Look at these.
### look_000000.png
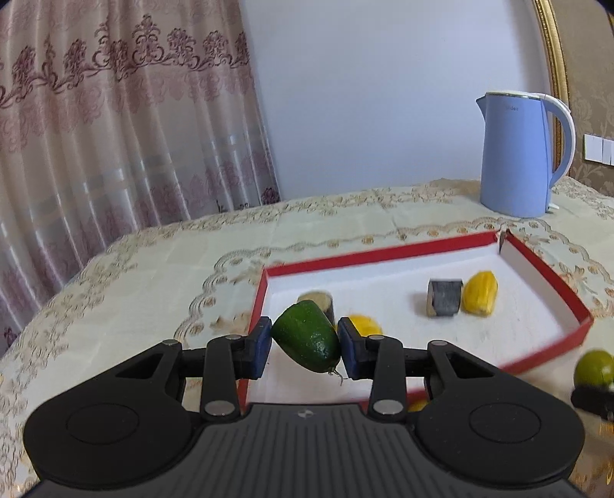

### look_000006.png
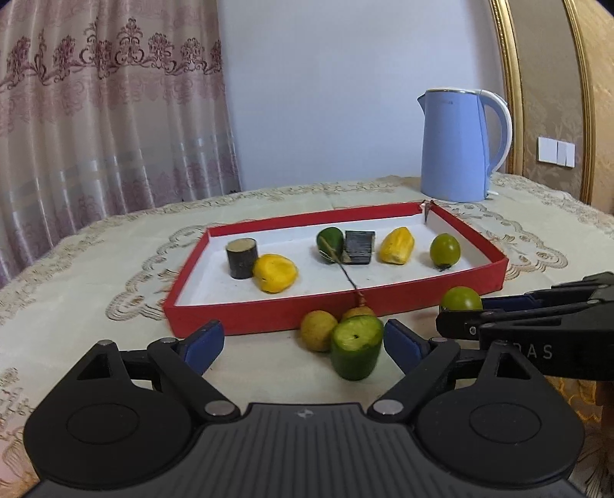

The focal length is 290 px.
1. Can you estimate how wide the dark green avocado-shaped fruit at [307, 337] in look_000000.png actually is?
0.026 m
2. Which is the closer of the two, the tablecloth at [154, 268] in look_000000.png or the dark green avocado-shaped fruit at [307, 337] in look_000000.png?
the dark green avocado-shaped fruit
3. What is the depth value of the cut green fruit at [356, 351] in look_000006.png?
0.164 m
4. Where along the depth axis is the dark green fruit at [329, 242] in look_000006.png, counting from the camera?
0.318 m
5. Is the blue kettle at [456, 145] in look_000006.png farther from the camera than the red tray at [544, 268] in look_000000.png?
yes
